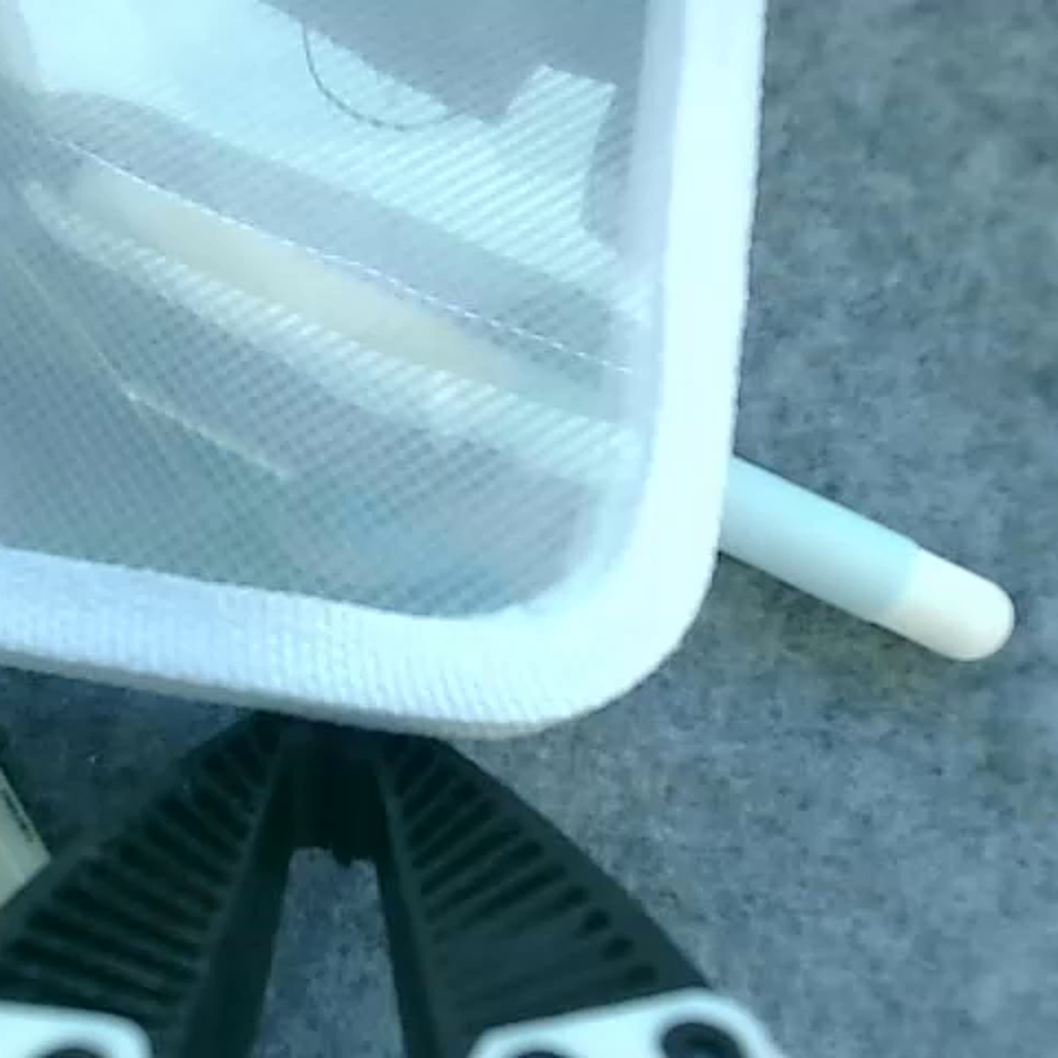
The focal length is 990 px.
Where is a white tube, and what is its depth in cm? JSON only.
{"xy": [785, 530], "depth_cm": 12.7}
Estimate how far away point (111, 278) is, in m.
0.131
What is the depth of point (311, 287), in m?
0.134
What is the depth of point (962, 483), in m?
0.136
